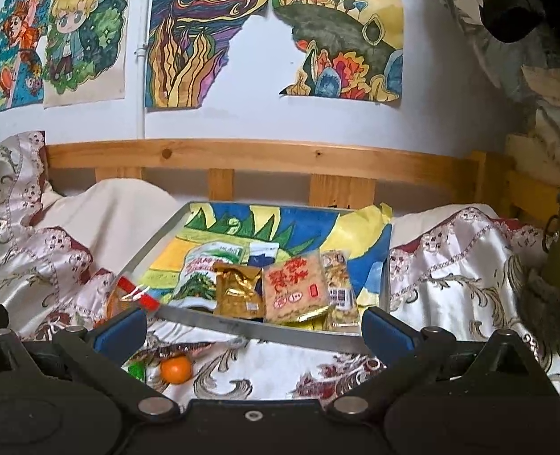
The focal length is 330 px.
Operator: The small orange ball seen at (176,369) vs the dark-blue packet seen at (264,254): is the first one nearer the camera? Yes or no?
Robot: yes
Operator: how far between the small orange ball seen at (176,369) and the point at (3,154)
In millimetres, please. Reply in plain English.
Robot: The distance from the small orange ball seen at (176,369) to the point at (3,154) is 520mm.
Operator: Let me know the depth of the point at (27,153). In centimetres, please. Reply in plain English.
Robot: The z-distance from the camera to the point at (27,153) is 53.3cm.
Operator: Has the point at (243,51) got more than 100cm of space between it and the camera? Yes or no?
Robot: no
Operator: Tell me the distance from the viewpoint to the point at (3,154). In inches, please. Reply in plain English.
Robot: Along the camera's viewing axis, the point at (3,154) is 17.9in out.
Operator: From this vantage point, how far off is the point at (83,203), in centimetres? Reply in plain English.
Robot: Measured from the camera, the point at (83,203) is 54.0cm away.
